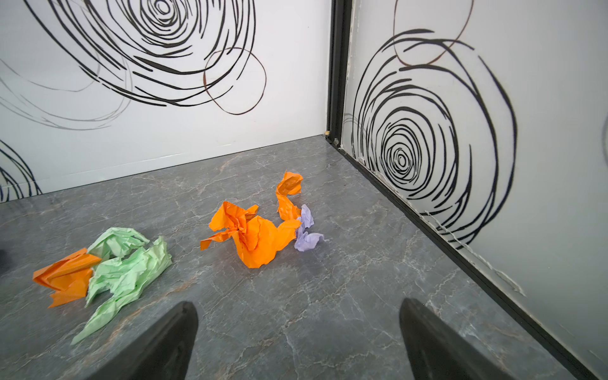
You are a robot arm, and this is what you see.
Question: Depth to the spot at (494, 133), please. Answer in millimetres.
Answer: approx. 226 millimetres

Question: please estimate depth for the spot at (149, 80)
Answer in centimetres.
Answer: approx. 38.6 centimetres

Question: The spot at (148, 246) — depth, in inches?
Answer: approx. 10.7 inches

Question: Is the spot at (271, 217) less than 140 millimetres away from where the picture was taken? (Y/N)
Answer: N

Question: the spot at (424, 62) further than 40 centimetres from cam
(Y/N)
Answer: N

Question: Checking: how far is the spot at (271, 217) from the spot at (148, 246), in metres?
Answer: approx. 0.159 metres

